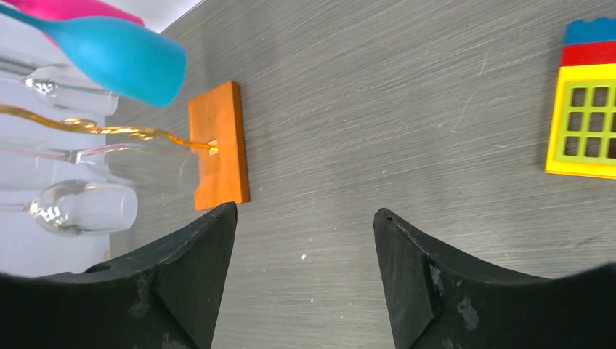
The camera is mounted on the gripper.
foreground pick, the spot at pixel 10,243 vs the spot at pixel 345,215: spot at pixel 345,215
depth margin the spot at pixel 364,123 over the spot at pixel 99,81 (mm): 112
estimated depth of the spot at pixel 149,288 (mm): 69
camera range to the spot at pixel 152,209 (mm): 685
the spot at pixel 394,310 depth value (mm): 113
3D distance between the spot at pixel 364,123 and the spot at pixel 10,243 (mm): 817
